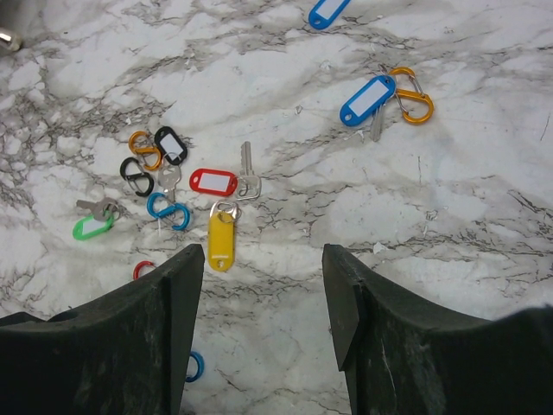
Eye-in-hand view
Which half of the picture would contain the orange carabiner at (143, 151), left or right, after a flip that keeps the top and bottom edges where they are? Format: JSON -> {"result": "right"}
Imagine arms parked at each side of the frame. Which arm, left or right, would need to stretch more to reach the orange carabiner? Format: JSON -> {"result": "right"}
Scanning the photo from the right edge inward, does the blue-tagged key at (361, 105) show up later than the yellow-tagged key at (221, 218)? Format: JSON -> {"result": "no"}
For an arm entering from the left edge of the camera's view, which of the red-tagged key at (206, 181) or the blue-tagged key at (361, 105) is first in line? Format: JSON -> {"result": "the red-tagged key"}
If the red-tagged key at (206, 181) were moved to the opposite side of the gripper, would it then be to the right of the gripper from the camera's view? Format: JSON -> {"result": "yes"}
